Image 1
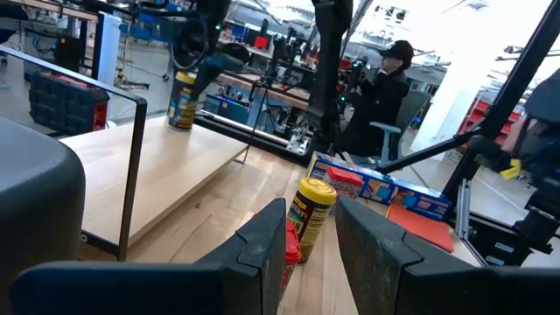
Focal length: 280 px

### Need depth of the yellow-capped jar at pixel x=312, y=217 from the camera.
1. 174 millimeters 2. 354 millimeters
2.

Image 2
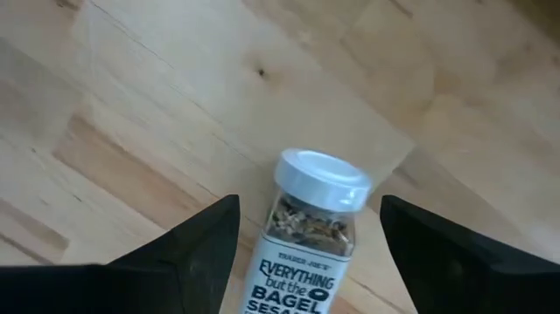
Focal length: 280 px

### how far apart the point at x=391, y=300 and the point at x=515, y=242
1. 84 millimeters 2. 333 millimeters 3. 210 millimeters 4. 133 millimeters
1.

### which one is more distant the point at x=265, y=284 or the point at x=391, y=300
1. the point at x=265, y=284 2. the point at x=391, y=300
2.

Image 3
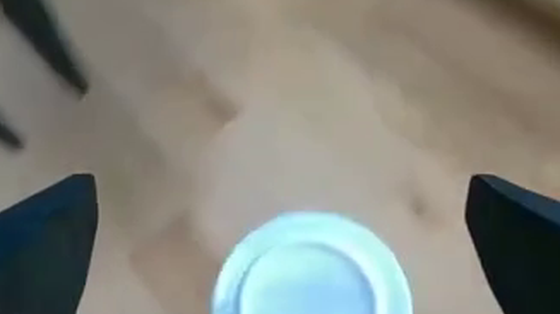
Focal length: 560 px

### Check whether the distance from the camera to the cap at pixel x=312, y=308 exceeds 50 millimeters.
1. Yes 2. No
1.

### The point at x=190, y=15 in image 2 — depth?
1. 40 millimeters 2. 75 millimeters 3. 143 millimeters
3.

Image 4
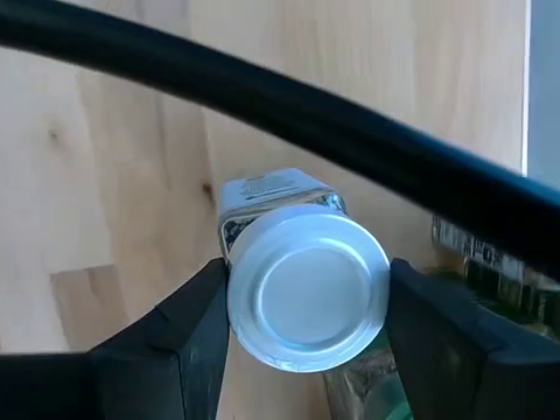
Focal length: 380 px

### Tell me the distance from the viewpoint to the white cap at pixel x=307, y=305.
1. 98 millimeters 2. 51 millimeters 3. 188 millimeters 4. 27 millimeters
1.

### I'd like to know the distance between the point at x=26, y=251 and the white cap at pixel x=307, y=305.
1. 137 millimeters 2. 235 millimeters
2.

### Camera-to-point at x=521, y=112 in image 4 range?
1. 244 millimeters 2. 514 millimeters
1.

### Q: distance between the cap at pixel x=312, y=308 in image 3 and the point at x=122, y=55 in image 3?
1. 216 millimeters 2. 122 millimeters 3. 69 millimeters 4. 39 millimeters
1.

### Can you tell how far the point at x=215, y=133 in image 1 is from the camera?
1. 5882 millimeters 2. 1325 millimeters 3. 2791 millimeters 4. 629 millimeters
4.

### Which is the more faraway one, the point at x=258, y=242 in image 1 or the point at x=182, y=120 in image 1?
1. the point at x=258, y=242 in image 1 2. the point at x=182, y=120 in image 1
2.

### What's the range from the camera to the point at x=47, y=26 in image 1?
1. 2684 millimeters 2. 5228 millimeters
1.

